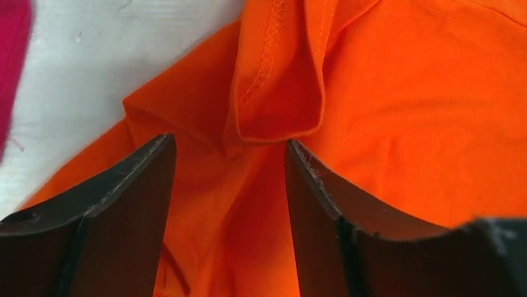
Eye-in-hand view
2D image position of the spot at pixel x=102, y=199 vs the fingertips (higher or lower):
lower
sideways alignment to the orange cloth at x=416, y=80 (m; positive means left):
-0.104
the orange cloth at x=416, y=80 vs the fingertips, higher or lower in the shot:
higher
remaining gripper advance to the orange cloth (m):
0.070
